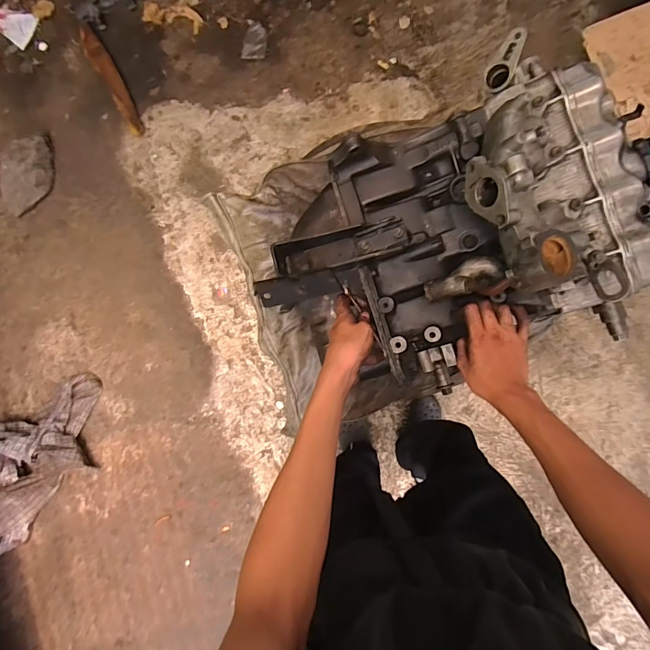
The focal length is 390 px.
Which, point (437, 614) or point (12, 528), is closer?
point (437, 614)

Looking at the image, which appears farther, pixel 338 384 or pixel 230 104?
pixel 230 104

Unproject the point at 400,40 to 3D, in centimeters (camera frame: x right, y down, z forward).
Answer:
(25.3, -95.3, 131.1)

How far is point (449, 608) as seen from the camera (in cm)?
31.1

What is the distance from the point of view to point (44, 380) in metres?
1.23

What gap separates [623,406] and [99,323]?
170.4 centimetres

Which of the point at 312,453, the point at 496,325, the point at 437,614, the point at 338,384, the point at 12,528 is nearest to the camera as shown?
the point at 437,614

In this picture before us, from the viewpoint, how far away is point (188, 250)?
129.3 cm

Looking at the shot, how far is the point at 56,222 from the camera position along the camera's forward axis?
3.998 feet

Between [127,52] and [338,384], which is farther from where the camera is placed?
[127,52]

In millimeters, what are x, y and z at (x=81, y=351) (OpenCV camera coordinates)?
(-786, 86, 1260)

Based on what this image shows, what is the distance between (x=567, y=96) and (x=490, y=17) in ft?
3.69

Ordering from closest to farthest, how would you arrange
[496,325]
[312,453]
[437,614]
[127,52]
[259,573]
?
[437,614] → [259,573] → [312,453] → [496,325] → [127,52]

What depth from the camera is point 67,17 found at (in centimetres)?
130.8

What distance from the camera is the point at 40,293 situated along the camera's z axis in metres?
1.27

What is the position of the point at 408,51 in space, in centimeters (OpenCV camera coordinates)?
(28.0, -92.2, 131.8)

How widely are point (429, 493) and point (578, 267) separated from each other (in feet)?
1.18

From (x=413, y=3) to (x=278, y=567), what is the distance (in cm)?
164.1

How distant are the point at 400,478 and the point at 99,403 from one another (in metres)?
0.97

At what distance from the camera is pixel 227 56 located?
1298 mm

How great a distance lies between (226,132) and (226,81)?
16.5 cm

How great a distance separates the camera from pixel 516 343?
50.6 centimetres

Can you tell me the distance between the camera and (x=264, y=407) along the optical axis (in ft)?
4.18
